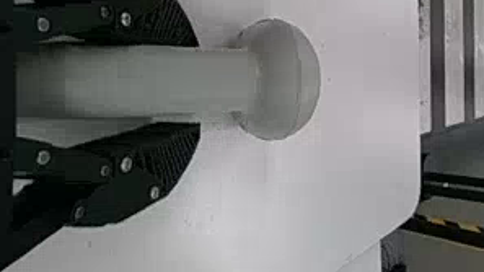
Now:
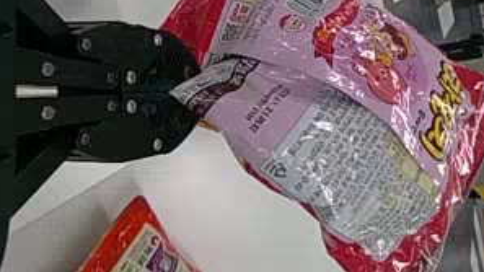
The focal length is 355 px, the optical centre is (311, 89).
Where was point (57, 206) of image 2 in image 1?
out of view
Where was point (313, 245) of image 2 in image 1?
out of view
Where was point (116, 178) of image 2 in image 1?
out of view
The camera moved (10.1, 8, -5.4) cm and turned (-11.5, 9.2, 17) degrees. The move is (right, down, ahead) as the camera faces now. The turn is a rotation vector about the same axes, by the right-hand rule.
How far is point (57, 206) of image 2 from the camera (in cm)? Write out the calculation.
Same point in image 1: out of view, so can't triangulate
Estimated depth ≈ 26.4 cm
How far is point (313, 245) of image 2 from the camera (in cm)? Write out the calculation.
Same point in image 1: out of view, so can't triangulate
Estimated depth ≈ 57.4 cm
